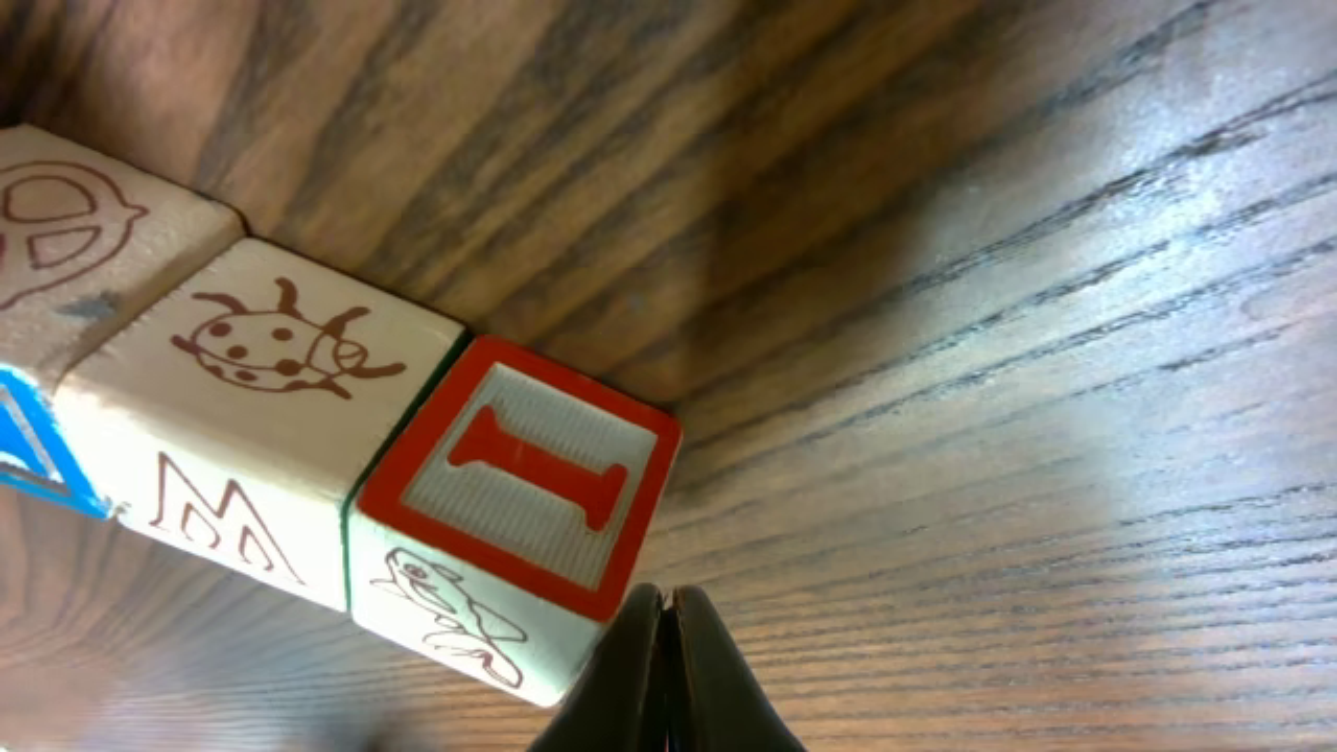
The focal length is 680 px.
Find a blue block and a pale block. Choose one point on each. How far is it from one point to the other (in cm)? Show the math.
Blue block: at (38, 466), depth ≈ 7.9 cm
Pale block: at (230, 410), depth ≈ 7.1 cm
Gap across the image ≈ 2.8 cm
Depth gap = 7.9 - 7.1 = 0.8 cm
Total distance = √(gap across the image² + depth gap²) = √(2.8² + 0.8²) = 2.9 cm
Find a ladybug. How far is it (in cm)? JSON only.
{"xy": [266, 351], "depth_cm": 7.6}
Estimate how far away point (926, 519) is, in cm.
9.4
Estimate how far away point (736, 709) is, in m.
0.060
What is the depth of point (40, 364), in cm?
6.8
